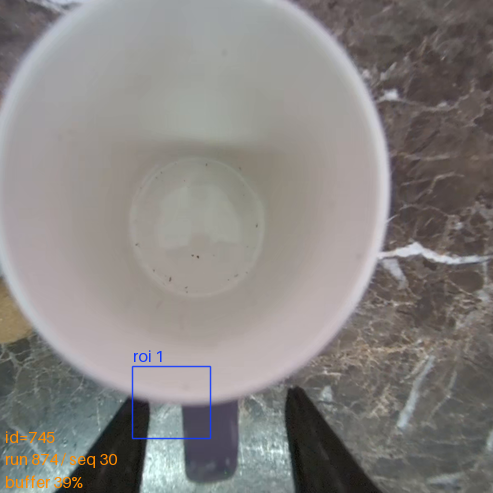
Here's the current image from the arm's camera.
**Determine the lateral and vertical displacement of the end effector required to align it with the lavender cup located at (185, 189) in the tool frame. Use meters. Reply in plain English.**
Slide 0.013 m to the left and 0.046 m up.

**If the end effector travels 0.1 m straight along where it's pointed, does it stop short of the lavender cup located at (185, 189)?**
no

